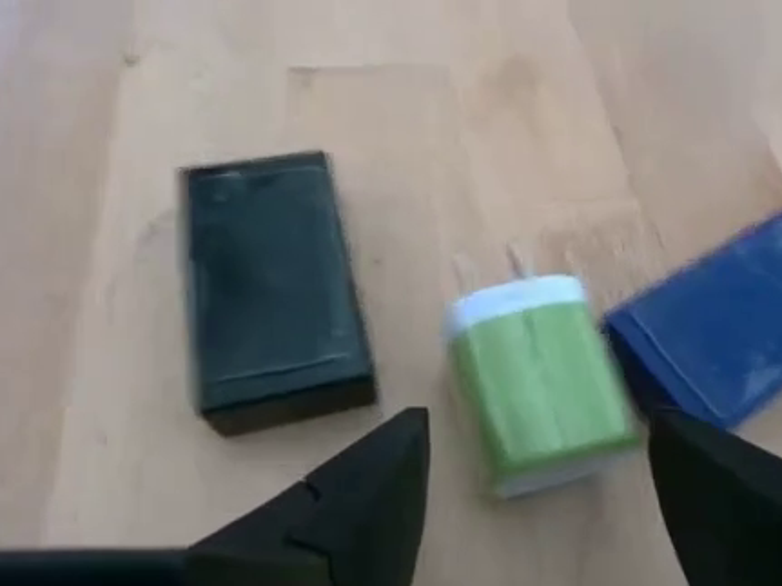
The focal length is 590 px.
If the image's left-right axis were reversed, which side of the dark blue block at column 726, row 332 would the green block at column 537, row 372 be on: left or right?
Right
If this image were mirrored left-to-right, would the black block at column 283, row 361 then be to the right or left of the dark blue block at column 726, row 332?
Right
If the green block at column 537, row 372 and the black block at column 283, row 361 are sorted by x with reverse=False, which ends up last, the black block at column 283, row 361 or the green block at column 537, row 372?
The green block
